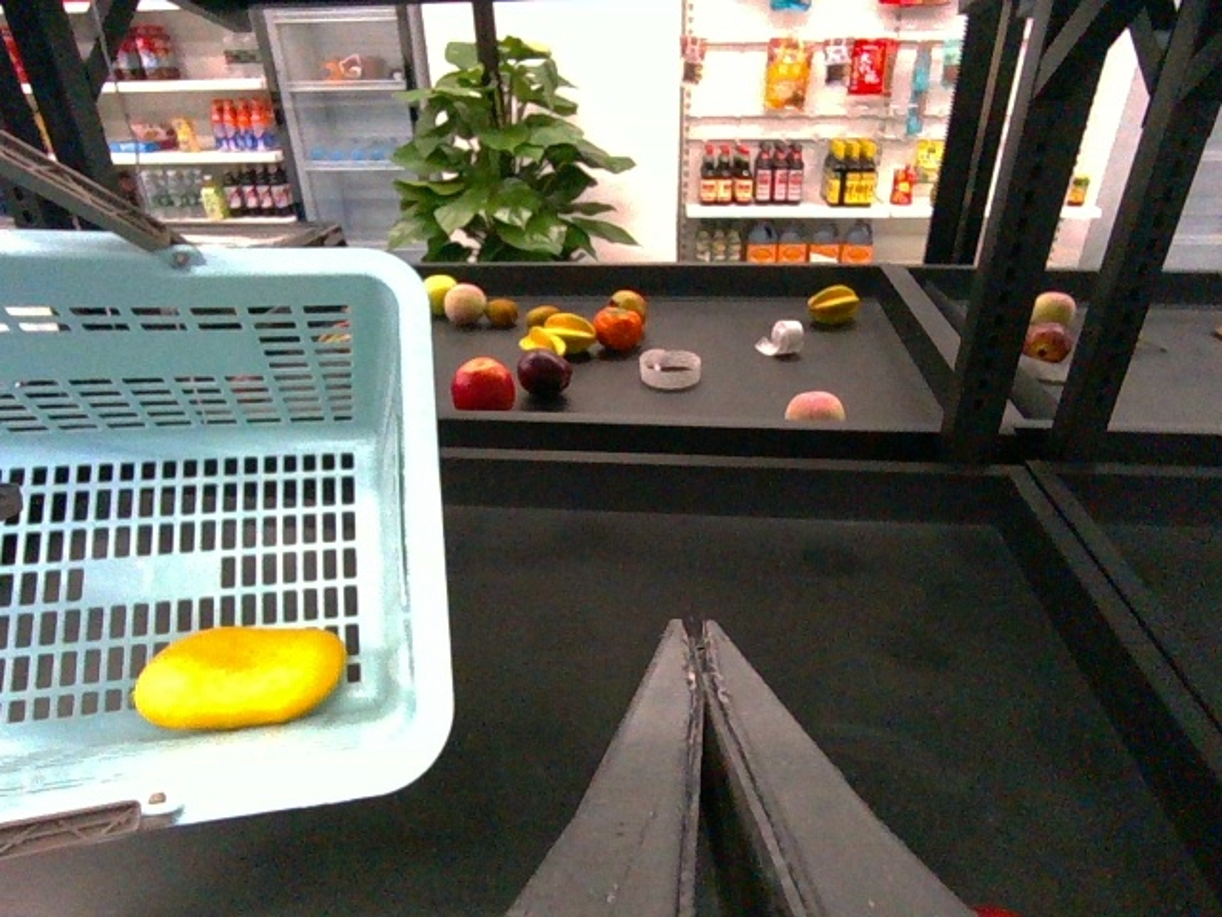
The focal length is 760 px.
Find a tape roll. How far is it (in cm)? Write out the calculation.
Location: (669, 365)
Edges: (640, 371), (699, 371)
Apparent size = 699 - 640 = 59 px
Real size ≈ 9.5 cm
Distance = focal length * real size / apparent size = 760 * 9.5 / 59 = 122.4 cm
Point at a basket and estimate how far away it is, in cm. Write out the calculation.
Location: (413, 478)
Edges: (227, 251), (227, 816)
Apparent size = 816 - 251 = 565 px
Real size ≈ 27.9 cm
Distance = focal length * real size / apparent size = 760 * 27.9 / 565 = 37.5 cm
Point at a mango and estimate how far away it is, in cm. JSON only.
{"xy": [239, 679], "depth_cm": 45.0}
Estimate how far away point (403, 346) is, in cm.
40.1
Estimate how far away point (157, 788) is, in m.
0.314
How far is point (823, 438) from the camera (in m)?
0.938
